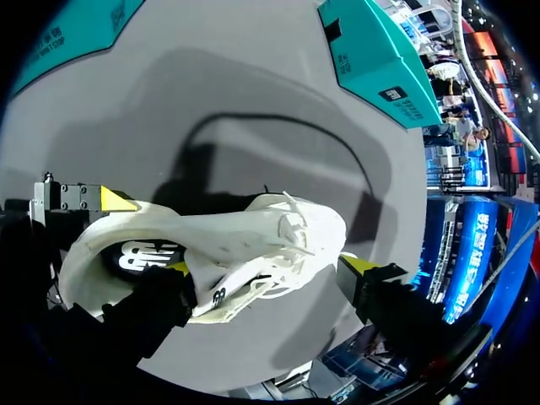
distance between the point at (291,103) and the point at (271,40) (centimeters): 13.0
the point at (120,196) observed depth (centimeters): 13.9
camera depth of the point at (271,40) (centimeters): 21.6
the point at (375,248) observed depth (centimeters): 34.8
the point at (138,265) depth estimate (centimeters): 11.6
